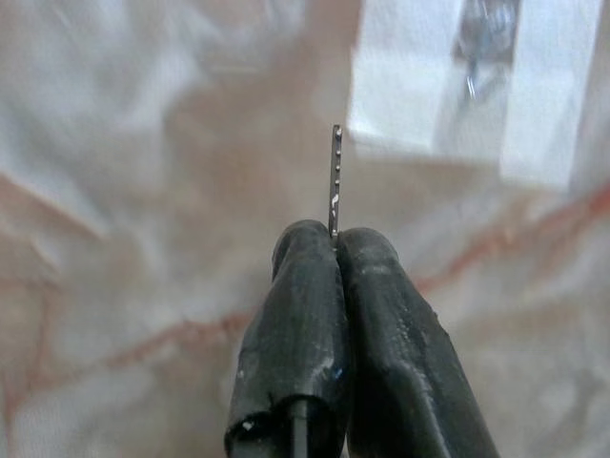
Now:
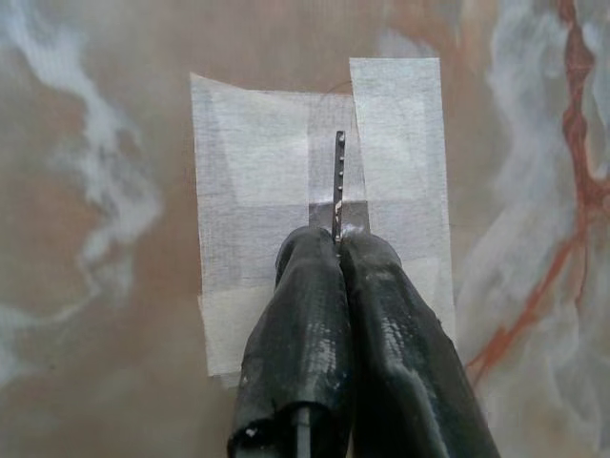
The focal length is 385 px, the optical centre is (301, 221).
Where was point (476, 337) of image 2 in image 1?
[591, 169]
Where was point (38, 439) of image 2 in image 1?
[200, 140]
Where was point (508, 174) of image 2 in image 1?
out of view
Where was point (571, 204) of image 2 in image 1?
out of view
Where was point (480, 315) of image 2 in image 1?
[602, 145]
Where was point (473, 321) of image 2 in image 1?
[592, 149]
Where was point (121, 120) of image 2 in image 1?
out of view
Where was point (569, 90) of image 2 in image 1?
out of view
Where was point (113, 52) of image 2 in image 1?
out of view
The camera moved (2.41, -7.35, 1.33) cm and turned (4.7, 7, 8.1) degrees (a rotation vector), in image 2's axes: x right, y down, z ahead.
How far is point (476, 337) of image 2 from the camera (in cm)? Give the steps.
Same point in image 1: (591, 169)
Lens distortion: small
With the camera's turn undone = (591, 169) rotated by (-4.7, -7, -8.1) degrees = (514, 170)
Parallax in y = 170 - 337 = -167 px
Pixels from centre = 170 - 221 = -51 px
Depth = (focal length * move down - pixels from centre * move ahead) / parallax = (385 * (-7.35) - (-51) * 1.33) / (-167) = (-2829.75 - (-67.83)) / (-167) = -2761.92 / (-167) = 16.5 cm
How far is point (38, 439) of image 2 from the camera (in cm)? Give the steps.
Same point in image 1: (200, 140)
Lens distortion: small
With the camera's turn undone = (200, 140) rotated by (-4.7, -7, -8.1) degrees = (141, 188)
Parallax in y = 188 - 439 = -251 px
Pixels from centre = 188 - 221 = -33 px
Depth = (focal length * move down - pixels from centre * move ahead) / parallax = (385 * (-7.35) - (-33) * 1.33) / (-251) = (-2829.75 - (-43.89)) / (-251) = -2785.86 / (-251) = 11.1 cm
